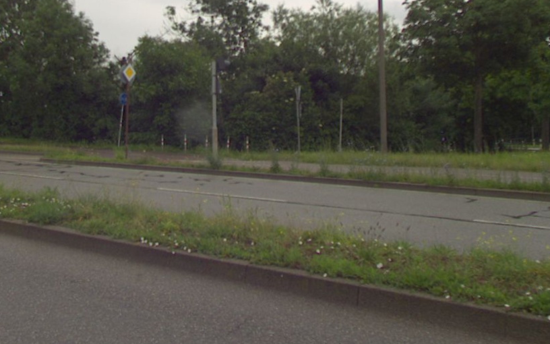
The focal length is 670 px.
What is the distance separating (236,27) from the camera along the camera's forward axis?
47688 millimetres

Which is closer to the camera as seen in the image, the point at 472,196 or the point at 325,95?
the point at 472,196

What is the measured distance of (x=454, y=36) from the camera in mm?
31699

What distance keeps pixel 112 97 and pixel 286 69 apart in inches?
381

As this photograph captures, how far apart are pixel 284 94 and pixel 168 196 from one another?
23953 mm

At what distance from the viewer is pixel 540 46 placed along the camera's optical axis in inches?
1397

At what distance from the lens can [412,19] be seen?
32.3m

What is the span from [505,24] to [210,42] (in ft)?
62.2

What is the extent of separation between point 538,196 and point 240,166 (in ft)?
23.6

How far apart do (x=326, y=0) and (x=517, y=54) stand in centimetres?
1138

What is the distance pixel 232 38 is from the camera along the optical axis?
47.4 m

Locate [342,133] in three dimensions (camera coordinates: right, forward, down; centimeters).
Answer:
(356, 3725, -208)

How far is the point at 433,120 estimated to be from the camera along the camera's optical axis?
44.7m

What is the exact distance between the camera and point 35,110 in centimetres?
3628

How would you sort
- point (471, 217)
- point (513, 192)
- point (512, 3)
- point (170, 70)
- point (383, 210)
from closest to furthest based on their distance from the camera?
point (471, 217)
point (383, 210)
point (513, 192)
point (512, 3)
point (170, 70)

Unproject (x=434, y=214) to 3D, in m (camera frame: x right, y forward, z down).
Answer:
(2.25, 10.21, 0.56)

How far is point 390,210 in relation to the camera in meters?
10.5

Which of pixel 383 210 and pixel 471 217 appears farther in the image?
pixel 383 210

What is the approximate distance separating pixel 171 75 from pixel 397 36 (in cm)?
1366

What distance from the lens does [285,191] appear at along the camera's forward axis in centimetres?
1347

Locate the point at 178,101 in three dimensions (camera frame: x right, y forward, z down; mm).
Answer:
(-5024, 34417, -3538)

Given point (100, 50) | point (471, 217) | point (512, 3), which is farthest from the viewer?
point (100, 50)

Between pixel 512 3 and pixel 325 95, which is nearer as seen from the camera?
pixel 512 3
